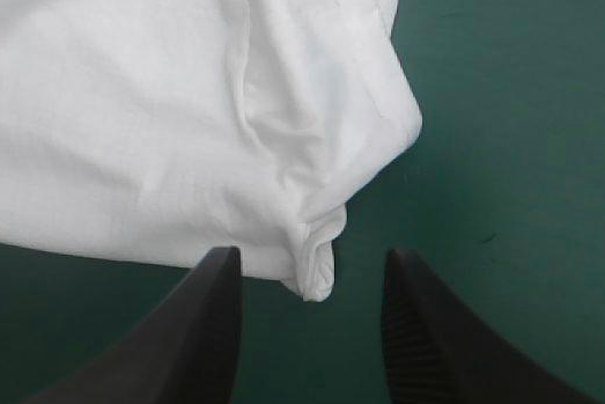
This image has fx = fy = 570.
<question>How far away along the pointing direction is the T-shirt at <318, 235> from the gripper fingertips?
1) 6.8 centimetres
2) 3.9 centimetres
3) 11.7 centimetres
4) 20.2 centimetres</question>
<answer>3</answer>
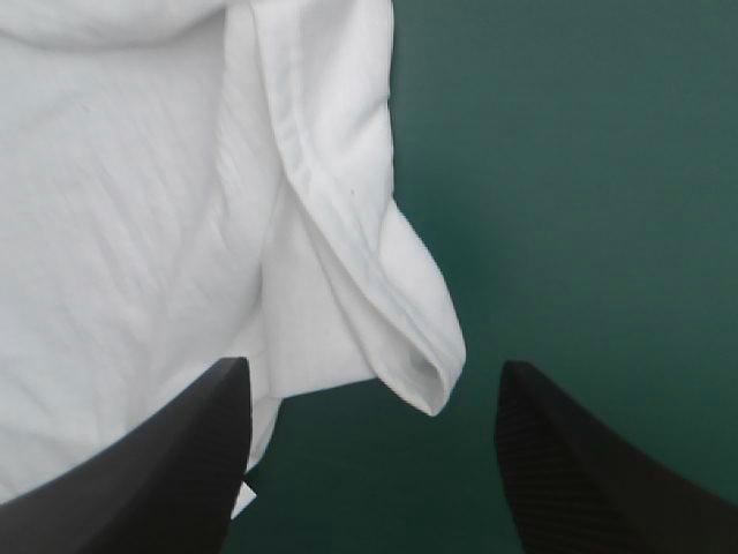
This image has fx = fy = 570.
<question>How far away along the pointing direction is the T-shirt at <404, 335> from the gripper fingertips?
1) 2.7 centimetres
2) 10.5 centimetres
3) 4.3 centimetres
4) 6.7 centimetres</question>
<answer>2</answer>
